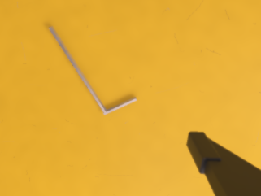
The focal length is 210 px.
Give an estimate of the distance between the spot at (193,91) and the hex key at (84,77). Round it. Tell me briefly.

I get 9 centimeters.

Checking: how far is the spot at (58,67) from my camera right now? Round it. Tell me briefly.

I'd say 16 centimeters.

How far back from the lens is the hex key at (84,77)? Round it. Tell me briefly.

16 centimeters, roughly.

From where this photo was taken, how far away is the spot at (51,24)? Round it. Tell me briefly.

Depth: 14 centimeters.

